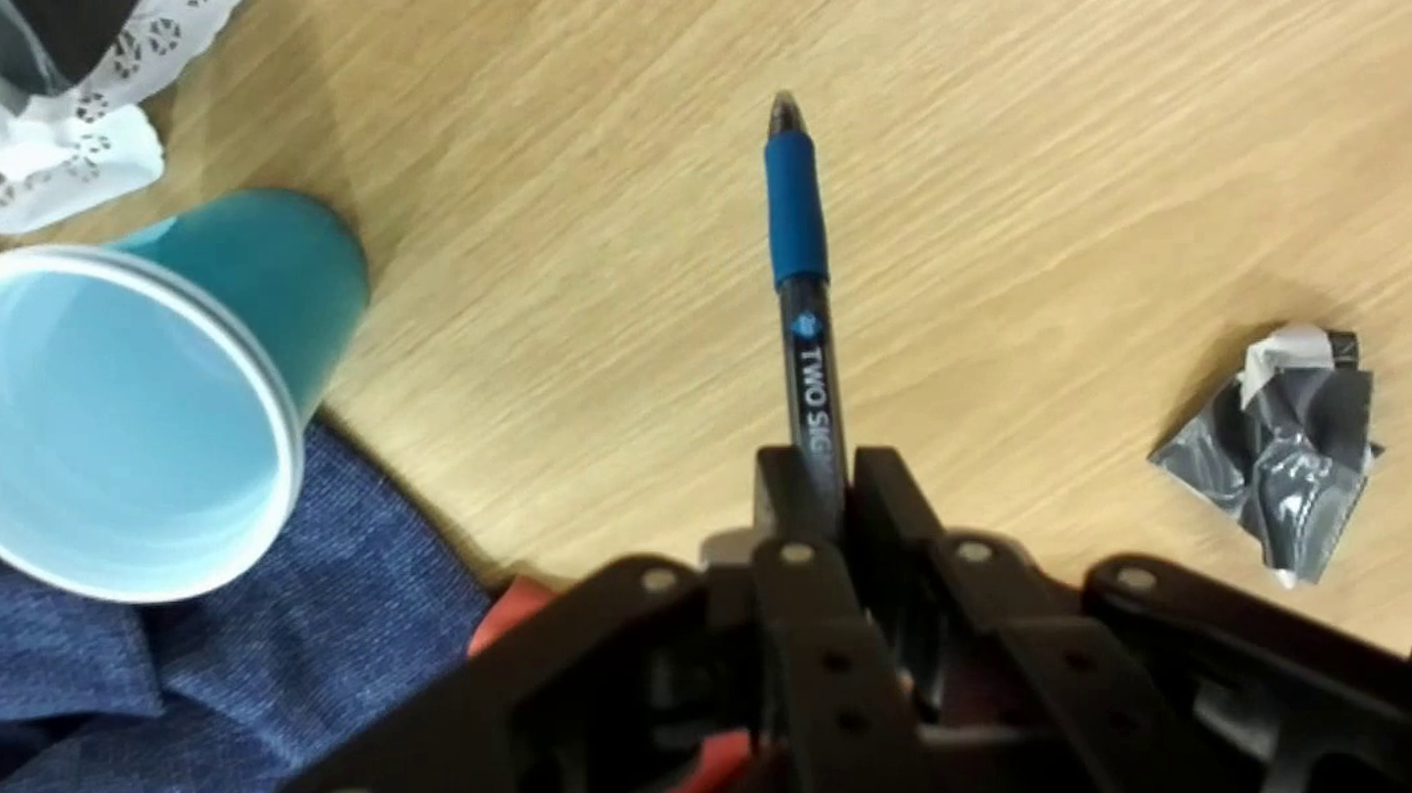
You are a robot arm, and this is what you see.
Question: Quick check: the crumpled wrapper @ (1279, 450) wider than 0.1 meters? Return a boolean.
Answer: false

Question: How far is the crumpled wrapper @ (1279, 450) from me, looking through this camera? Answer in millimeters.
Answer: 334 millimeters

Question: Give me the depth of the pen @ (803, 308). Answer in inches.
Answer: 6.8 inches

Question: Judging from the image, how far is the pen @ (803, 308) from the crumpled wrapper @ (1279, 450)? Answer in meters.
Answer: 0.250 meters

